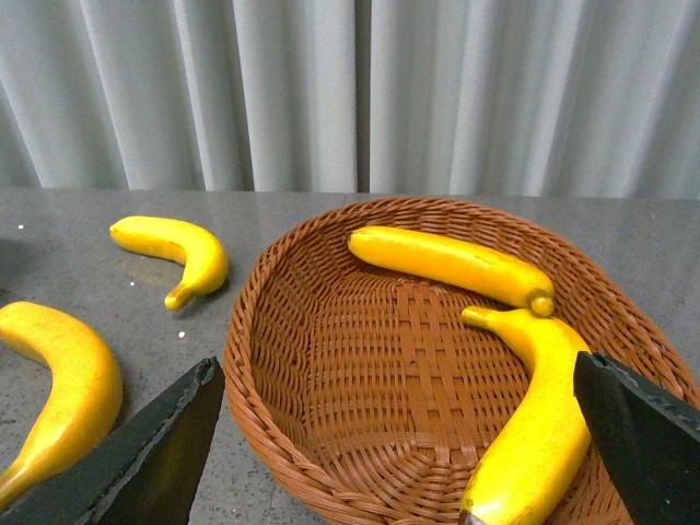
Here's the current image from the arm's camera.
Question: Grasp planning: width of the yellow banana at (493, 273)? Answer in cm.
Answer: 3.9

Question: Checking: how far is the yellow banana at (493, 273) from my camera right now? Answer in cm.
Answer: 35.3

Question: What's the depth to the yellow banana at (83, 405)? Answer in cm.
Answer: 25.3

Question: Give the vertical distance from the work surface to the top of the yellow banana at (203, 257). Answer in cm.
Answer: 3.8

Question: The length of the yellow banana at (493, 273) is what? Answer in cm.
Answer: 17.8

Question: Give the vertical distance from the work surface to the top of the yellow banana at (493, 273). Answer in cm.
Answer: 5.6

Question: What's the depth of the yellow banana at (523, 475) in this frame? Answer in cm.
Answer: 19.4

